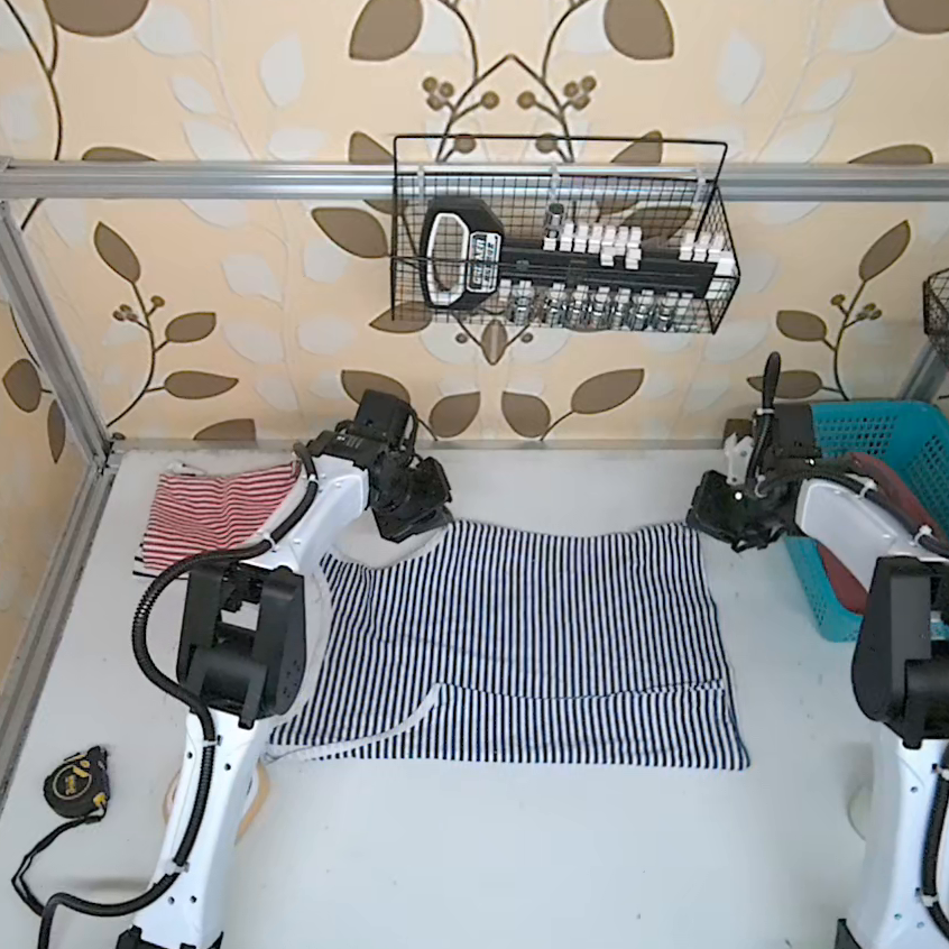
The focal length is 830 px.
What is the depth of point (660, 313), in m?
0.89
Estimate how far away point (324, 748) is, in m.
0.92
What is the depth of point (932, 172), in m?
0.93
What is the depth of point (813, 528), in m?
0.77
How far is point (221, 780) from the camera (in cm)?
66.8
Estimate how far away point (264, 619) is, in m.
0.66
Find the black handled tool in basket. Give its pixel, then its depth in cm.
(468, 261), 85.3 cm
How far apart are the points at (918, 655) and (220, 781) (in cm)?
54.2
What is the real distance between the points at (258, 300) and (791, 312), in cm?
70.2
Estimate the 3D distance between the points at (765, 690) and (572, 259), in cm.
54.6
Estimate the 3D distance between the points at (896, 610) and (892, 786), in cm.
14.1
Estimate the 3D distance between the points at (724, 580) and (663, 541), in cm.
9.5
